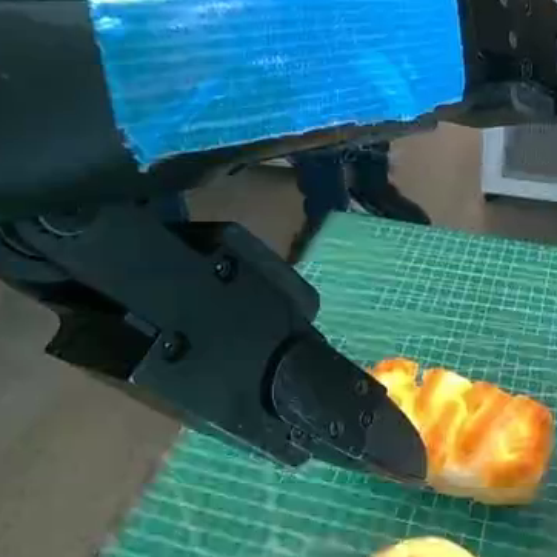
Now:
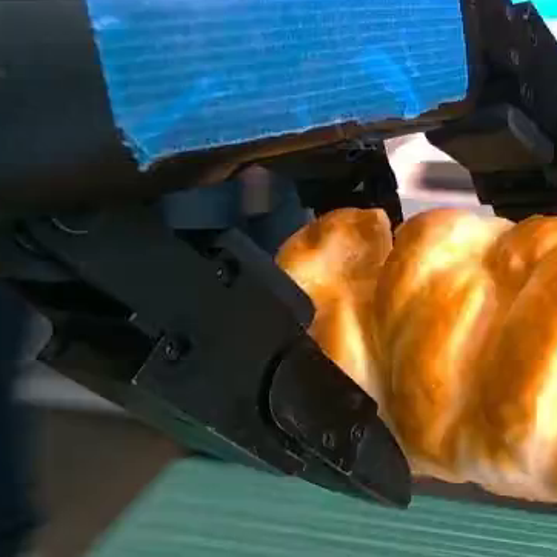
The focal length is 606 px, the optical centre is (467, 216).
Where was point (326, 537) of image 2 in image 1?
[457, 273]
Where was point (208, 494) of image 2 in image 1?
[360, 240]
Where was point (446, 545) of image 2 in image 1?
[552, 281]
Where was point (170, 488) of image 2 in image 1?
[330, 235]
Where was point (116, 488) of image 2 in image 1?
[250, 225]
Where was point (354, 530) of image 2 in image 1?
[478, 268]
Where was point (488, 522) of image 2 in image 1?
out of view
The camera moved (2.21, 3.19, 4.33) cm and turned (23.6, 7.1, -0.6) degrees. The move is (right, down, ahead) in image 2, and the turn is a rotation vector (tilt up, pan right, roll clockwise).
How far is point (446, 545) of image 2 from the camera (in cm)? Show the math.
Same point in image 1: (552, 281)
Lens distortion: small
Corrected for the turn = (552, 281) rotated by (-23.6, -7.1, 0.6) degrees = (480, 561)
Shift in x = 480 - 446 = 34 px
Pixels from centre = 480 - 467 = 13 px
Depth = (focal length * move right - pixels from centre * move ahead) / shift = (606 * 2.21 - 13 * 4.33) / 34 = (1339.26 - 56.29) / 34 = 1282.97 / 34 = 37.7 cm
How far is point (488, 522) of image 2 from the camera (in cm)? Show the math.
Same point in image 1: out of view, so can't triangulate
Depth ~ 39.6 cm
